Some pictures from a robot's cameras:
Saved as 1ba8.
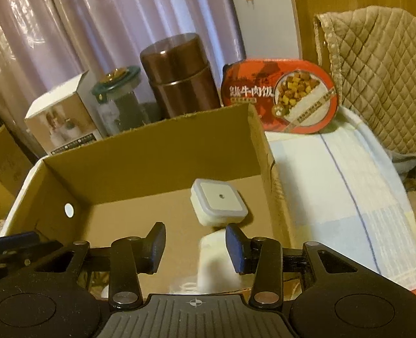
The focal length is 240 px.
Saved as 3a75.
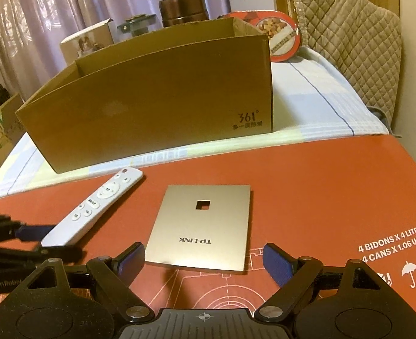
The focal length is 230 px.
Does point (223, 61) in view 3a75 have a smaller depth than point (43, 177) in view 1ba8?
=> yes
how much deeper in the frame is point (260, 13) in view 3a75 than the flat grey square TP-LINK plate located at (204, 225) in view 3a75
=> 232 mm
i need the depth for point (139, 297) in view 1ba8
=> 57 mm
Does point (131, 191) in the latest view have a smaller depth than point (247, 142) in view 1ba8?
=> yes
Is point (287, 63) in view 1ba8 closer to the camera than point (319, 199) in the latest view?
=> no
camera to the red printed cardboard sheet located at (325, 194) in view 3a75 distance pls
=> 198 mm
